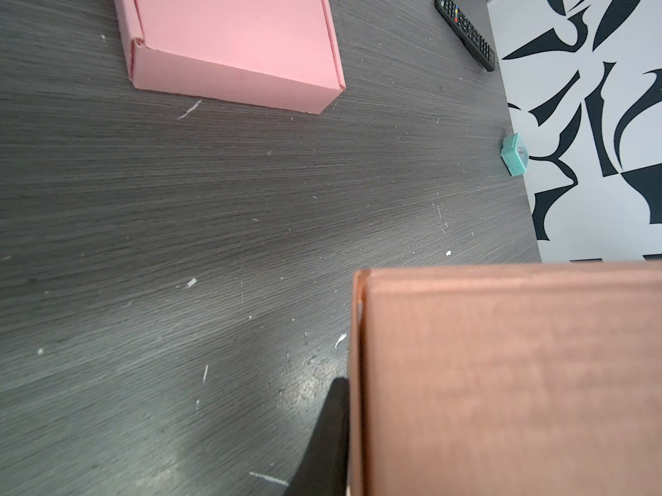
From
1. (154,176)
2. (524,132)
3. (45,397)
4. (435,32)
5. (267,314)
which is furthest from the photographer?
(524,132)

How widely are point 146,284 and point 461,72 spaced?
55.3cm

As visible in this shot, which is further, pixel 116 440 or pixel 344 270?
pixel 344 270

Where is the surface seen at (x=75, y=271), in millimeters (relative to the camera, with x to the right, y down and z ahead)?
(-140, 12, 168)

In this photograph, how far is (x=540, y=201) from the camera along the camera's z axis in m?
0.633

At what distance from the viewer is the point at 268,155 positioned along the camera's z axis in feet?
0.789

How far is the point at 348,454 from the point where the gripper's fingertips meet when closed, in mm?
27

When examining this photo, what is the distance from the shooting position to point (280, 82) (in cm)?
21.4

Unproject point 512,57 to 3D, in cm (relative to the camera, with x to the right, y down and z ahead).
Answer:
(44.0, -43.4, 62.0)

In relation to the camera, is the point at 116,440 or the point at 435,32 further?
the point at 435,32

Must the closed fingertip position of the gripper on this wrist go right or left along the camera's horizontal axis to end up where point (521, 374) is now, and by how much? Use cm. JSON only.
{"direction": "right", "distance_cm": 2.8}

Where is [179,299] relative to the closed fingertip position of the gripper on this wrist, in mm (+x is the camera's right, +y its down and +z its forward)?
(-107, -16, 99)

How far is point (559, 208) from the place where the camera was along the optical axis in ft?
1.989

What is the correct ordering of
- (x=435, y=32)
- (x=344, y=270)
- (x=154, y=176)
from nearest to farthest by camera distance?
(x=154, y=176), (x=344, y=270), (x=435, y=32)

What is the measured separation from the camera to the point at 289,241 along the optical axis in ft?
0.799

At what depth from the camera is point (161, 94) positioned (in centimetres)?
19.9

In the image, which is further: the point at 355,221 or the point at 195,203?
the point at 355,221

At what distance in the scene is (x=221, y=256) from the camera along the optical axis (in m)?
0.212

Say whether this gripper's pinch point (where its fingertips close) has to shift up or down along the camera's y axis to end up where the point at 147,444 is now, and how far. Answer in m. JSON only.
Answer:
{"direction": "down", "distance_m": 0.060}

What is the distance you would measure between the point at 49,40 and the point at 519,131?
0.798m

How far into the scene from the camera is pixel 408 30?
0.386m

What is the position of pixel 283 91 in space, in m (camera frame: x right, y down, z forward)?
(-0.038, -0.120, 0.227)

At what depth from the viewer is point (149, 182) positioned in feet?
0.627

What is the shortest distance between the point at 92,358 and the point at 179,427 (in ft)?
0.208

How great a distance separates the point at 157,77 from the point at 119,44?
1.35 inches

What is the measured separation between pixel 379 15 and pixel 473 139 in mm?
248

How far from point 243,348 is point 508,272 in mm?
197
